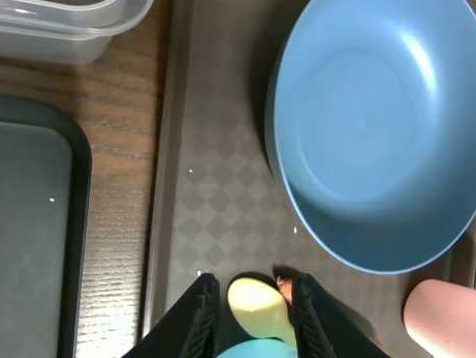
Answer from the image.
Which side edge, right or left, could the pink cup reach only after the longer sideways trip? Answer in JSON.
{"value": "left"}
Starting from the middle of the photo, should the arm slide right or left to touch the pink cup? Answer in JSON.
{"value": "right"}
